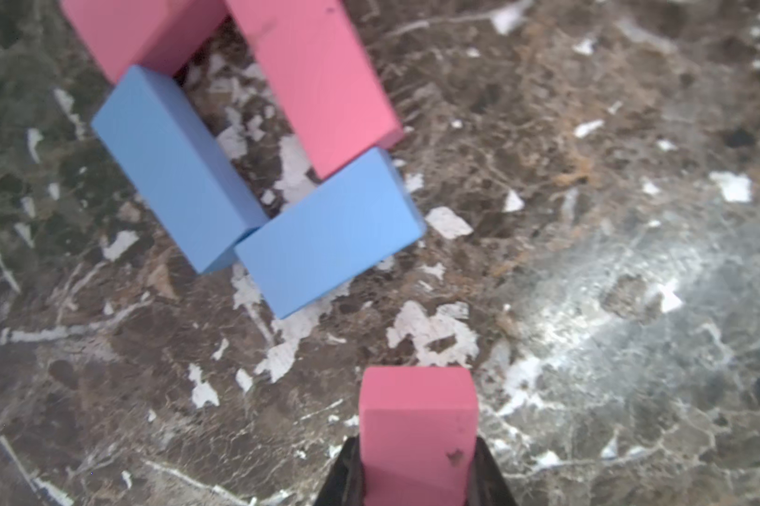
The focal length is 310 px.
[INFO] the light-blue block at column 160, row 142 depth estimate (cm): 10.3
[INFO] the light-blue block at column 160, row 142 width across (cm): 3.0
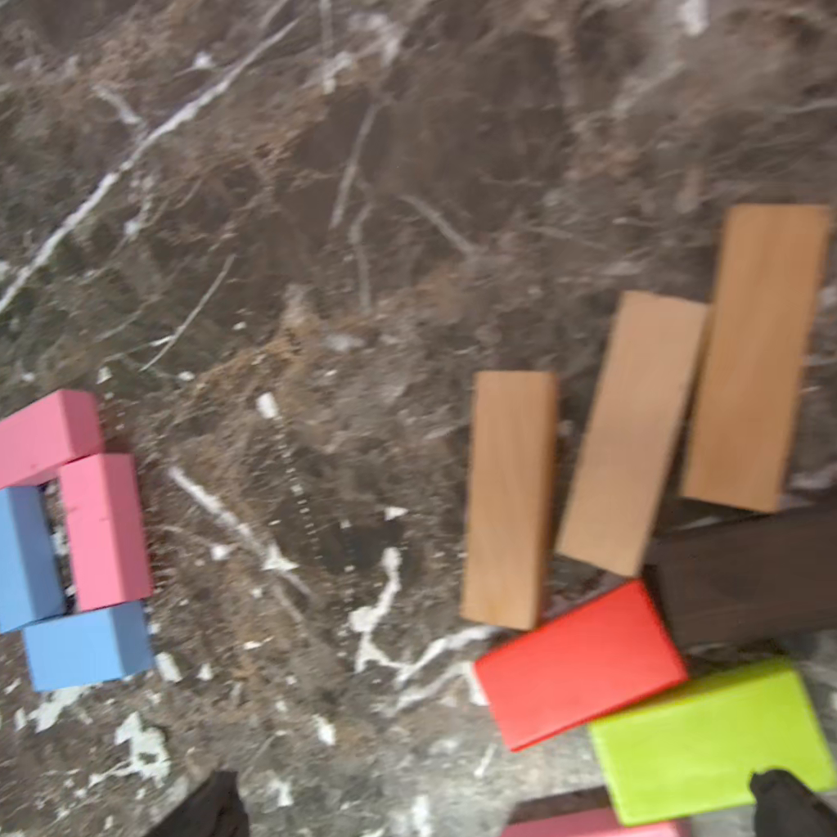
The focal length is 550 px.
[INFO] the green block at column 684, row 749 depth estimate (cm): 15.7
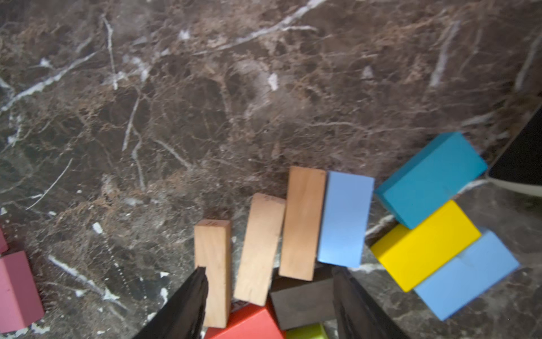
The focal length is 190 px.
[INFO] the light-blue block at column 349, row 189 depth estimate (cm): 13.0
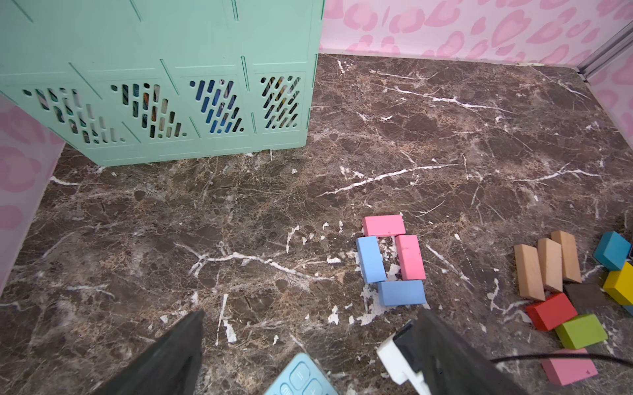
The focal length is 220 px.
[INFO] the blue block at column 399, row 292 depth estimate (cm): 30.2
